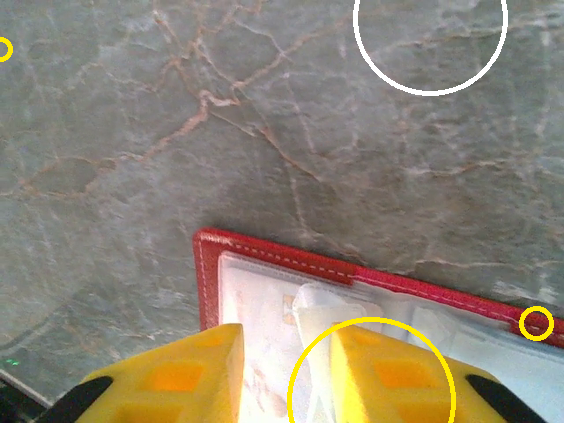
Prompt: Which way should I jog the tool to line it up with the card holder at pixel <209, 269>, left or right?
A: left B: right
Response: A

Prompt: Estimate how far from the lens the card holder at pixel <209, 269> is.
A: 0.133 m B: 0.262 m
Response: A

